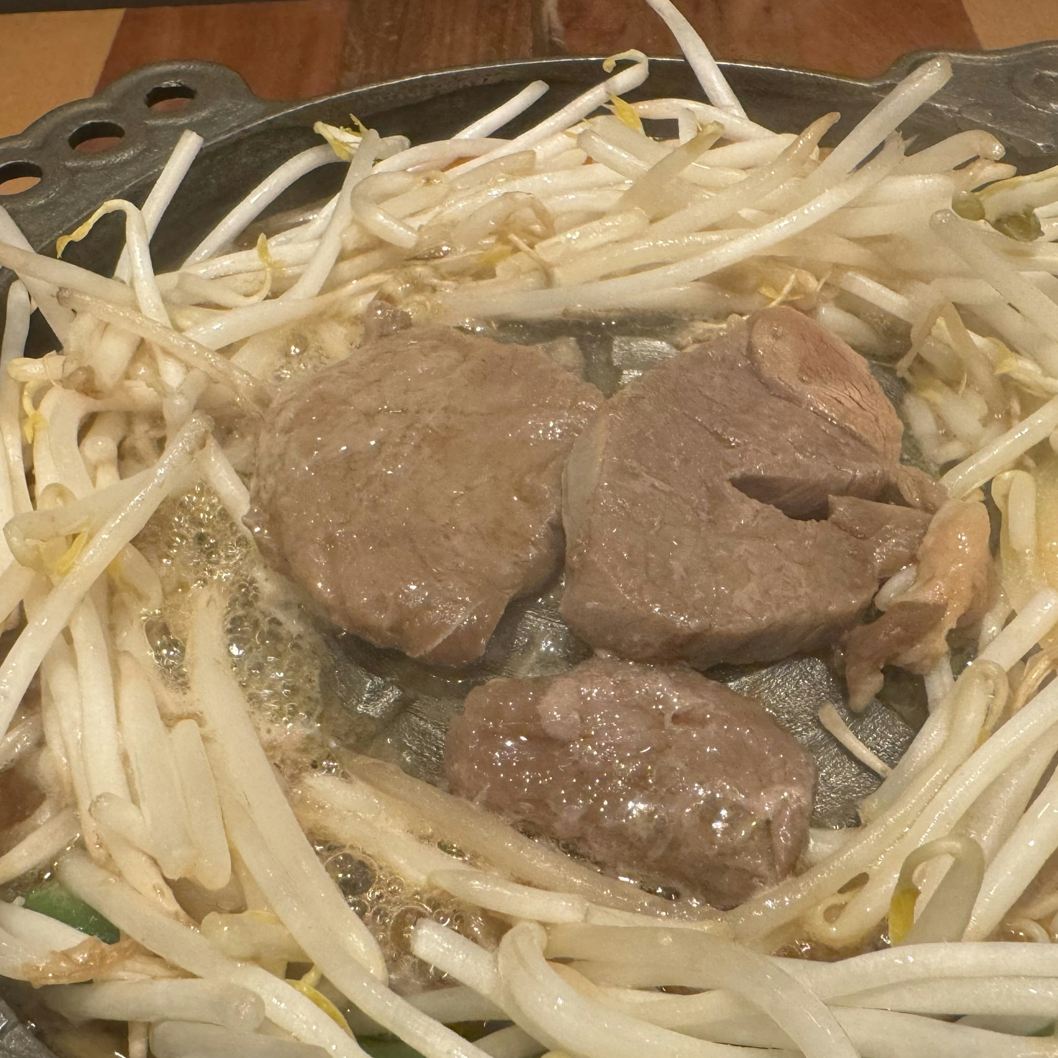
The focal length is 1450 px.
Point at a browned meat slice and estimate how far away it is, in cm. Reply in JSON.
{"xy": [640, 774], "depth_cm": 23.1}
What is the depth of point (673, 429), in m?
0.261
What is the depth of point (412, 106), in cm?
33.3
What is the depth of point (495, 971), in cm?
21.2
